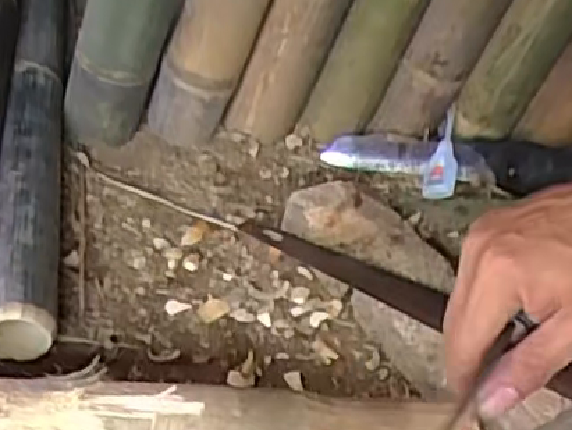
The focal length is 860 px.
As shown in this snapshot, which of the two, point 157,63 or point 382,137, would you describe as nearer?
point 157,63

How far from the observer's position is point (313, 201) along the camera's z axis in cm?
76.7

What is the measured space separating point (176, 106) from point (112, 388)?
13.44 inches

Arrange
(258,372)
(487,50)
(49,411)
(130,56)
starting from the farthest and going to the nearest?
(487,50), (130,56), (258,372), (49,411)

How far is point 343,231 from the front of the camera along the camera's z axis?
769 millimetres

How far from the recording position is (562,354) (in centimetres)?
39.7

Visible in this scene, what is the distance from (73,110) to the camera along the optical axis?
0.842m

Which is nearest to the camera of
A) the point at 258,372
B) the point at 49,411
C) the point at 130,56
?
the point at 49,411

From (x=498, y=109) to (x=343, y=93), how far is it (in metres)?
0.164

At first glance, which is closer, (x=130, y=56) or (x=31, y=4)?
(x=130, y=56)

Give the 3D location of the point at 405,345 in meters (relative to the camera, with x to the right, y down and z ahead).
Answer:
(0.097, 0.106, 0.700)

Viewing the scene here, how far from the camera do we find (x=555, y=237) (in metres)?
0.399

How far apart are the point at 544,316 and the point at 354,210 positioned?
387mm

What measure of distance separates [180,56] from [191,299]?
0.761 feet

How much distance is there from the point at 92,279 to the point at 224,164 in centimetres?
20.2

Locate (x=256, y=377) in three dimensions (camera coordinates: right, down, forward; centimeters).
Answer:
(-2.4, 13.1, 69.3)

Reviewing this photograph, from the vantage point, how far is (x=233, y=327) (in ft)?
2.392

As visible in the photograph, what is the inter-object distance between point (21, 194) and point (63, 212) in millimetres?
67

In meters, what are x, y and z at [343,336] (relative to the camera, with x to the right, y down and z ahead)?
(0.049, 0.104, 0.739)

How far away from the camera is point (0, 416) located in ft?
1.806

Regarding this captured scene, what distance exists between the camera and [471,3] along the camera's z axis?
83.4cm

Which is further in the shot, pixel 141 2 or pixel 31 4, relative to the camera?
pixel 31 4

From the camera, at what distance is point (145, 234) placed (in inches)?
30.70
